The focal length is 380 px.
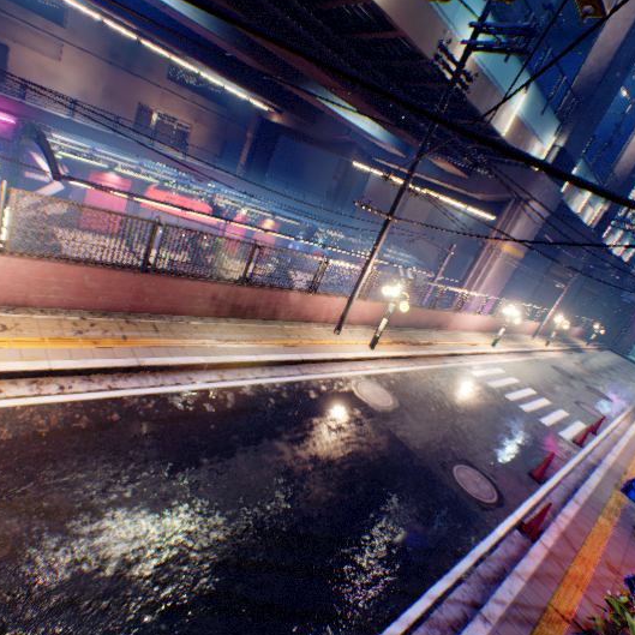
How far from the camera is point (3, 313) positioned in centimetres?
721

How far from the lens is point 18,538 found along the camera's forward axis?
429 centimetres

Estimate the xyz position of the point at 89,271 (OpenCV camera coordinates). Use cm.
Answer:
(-457, -91, 792)

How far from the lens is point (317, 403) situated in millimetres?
8961

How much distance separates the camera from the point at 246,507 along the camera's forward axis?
5.72 meters

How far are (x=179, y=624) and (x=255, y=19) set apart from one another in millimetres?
15389

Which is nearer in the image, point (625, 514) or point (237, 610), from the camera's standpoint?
point (237, 610)

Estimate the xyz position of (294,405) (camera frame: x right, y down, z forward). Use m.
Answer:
(-0.49, 1.95, 8.56)

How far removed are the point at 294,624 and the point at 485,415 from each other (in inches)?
375

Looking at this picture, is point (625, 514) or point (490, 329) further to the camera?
point (490, 329)

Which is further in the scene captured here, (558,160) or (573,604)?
(558,160)

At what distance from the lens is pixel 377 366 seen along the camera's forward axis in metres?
12.3

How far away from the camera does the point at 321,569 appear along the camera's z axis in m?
5.26

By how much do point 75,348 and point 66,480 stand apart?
2.79m

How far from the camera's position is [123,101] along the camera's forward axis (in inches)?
1702

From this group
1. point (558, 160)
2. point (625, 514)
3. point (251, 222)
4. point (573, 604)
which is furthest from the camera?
point (251, 222)

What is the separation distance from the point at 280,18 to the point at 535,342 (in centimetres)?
2492

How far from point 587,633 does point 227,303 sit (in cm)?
912

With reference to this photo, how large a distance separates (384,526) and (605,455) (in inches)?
420

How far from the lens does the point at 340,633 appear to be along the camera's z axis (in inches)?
182

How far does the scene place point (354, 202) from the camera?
10.6 metres

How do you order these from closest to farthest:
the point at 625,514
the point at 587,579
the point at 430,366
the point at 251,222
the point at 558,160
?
the point at 587,579 < the point at 625,514 < the point at 430,366 < the point at 558,160 < the point at 251,222

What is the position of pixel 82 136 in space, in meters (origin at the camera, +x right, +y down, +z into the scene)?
(-15.33, -11.85, 25.74)
